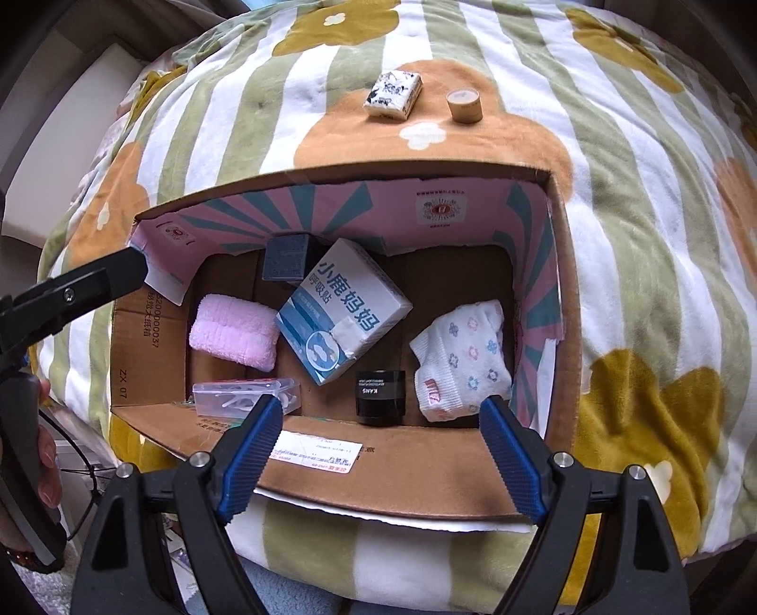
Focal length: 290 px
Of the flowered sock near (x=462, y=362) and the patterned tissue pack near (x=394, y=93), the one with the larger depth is the patterned tissue pack.
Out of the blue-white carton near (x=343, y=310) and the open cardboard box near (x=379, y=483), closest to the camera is the open cardboard box.
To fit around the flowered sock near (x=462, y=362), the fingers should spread 5.2 cm.
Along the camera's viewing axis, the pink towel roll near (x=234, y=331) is 21.1 cm out.
